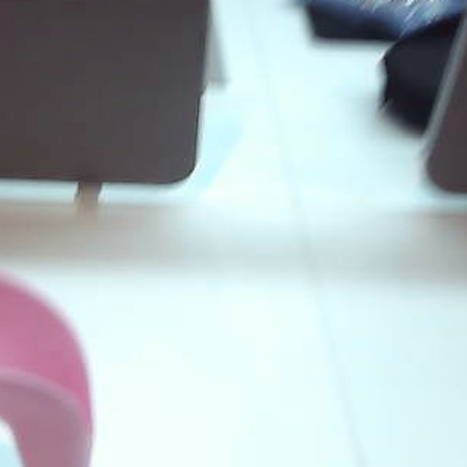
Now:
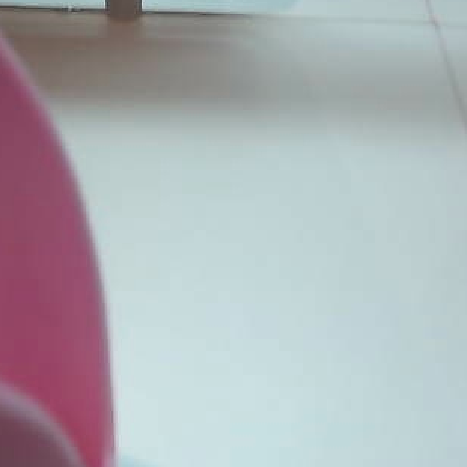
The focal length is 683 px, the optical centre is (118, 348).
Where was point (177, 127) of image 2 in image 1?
[127, 278]
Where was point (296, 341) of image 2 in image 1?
[200, 409]
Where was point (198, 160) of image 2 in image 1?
[141, 299]
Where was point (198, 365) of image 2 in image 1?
[141, 425]
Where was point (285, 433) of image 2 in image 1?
[193, 462]
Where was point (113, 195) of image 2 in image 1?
[87, 323]
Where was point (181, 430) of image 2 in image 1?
[131, 463]
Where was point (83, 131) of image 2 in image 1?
[66, 282]
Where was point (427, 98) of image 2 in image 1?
[288, 256]
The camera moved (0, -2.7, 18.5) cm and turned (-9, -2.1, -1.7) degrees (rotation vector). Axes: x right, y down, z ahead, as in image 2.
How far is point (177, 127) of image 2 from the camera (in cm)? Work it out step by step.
Same point in image 1: (127, 278)
Lens distortion: small
With the camera's turn undone = (127, 278) rotated by (9, 2.1, 1.7) degrees = (157, 167)
Parallax in y = 167 − 127 = 40 px
Pixels from centre = 167 − 348 = -181 px
Depth = (focal length × move down − pixels from centre × move ahead) ÷ parallax = (683 × (-2.7) − (-181) × 18.5) ÷ 40 = (-1844.1 − (-3348.5)) ÷ 40 = 1504.4 ÷ 40 = 37.6 cm
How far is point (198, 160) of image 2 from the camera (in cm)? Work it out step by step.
Same point in image 1: (141, 299)
Lens distortion: small
With the camera's turn undone = (141, 299) rotated by (9, 2.1, 1.7) degrees = (170, 190)
Parallax in y = 190 − 160 = 30 px
Pixels from centre = 190 − 348 = -158 px
Depth = (focal length × move down − pixels from centre × move ahead) ÷ parallax = (683 × (-2.7) − (-158) × 18.5) ÷ 30 = (-1844.1 − (-2923)) ÷ 30 = 1078.9 ÷ 30 = 36.0 cm
